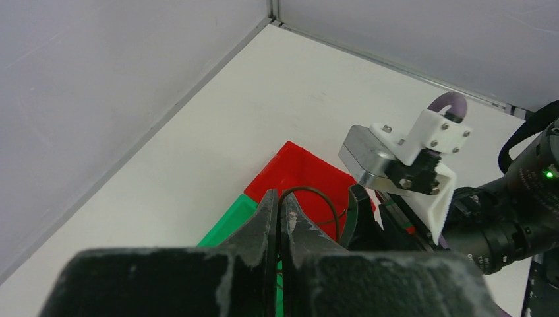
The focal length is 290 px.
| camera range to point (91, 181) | 539 millimeters |
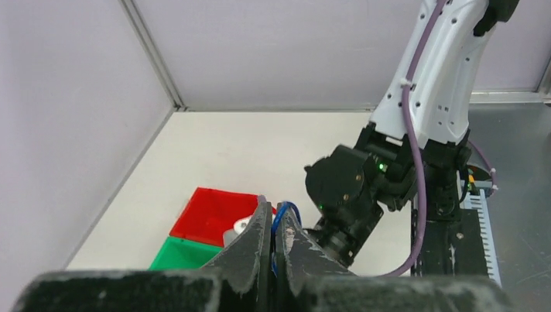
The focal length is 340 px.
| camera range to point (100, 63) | 832 millimeters |
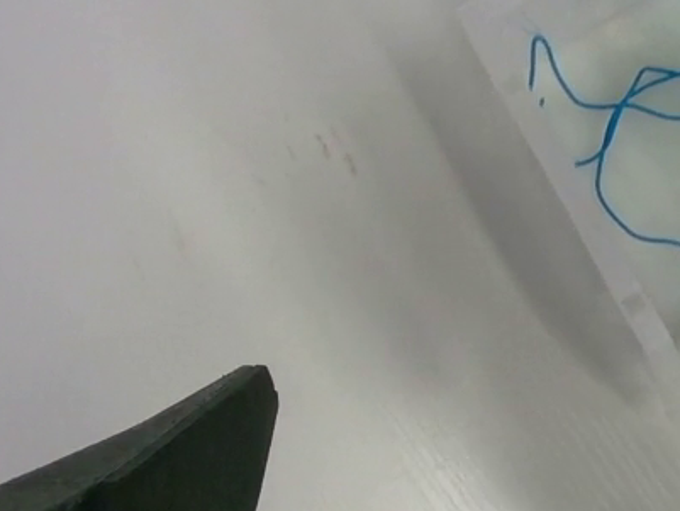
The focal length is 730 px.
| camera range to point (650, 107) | 313 millimeters |
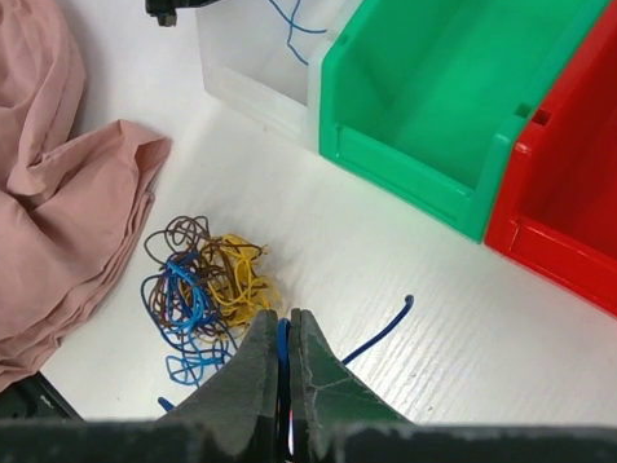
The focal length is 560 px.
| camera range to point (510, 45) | 360 millimeters |
